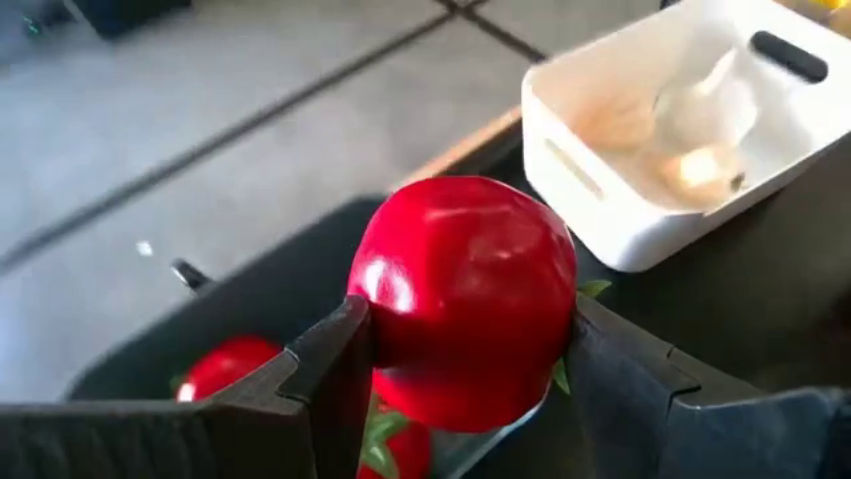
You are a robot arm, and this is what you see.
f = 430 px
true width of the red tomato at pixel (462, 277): 5.2 centimetres.
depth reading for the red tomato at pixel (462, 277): 9.1 centimetres.
